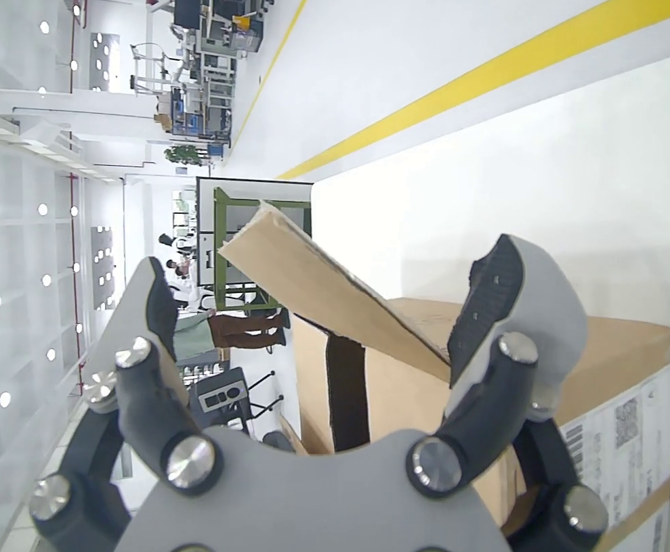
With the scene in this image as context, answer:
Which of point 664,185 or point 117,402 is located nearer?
point 117,402

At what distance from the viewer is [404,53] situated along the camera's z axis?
148.7 centimetres

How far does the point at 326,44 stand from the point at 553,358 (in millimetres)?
2868

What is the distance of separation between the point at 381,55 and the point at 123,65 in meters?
6.333

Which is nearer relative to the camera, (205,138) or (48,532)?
(48,532)

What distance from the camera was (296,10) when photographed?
9.182ft

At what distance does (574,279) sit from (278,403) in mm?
3999

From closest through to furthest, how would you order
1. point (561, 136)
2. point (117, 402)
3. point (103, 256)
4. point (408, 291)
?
point (117, 402), point (561, 136), point (408, 291), point (103, 256)

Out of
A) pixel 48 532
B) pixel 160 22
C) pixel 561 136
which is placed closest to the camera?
pixel 48 532

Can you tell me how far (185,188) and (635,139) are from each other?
278.86 inches

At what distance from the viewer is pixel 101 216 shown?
624.7 cm

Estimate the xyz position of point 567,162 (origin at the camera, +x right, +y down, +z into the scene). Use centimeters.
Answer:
(17.7, -8.6, 23.3)

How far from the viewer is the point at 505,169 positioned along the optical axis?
0.286 metres

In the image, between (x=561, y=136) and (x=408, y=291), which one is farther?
(x=408, y=291)

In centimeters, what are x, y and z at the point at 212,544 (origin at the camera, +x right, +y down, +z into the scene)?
(-1.8, 4.0, 4.9)

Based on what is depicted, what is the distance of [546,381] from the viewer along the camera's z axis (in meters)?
0.079

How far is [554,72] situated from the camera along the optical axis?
837 mm

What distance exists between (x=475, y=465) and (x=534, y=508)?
0.93 inches

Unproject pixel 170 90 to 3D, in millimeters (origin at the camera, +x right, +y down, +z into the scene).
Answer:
(-3208, -3552, 5660)

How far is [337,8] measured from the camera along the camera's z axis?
2.092 meters

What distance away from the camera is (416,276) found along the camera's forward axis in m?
0.427

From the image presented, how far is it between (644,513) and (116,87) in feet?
25.804

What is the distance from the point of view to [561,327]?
0.263 ft
